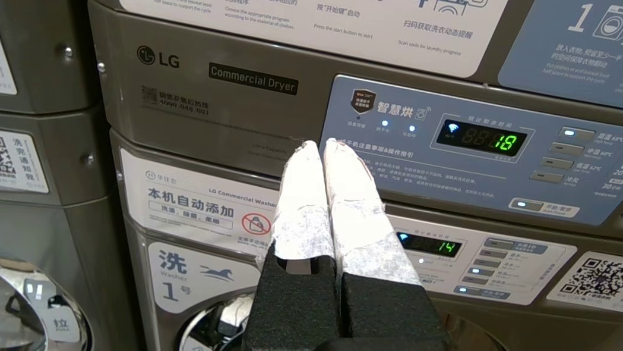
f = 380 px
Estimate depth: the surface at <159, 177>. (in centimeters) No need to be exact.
40 centimeters
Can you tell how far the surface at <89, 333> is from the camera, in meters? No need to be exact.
0.65 meters
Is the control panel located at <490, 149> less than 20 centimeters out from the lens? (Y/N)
N
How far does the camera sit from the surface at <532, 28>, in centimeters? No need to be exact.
27 centimeters
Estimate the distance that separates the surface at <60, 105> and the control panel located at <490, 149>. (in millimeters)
424 millimeters
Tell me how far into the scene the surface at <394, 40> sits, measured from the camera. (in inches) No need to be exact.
11 inches
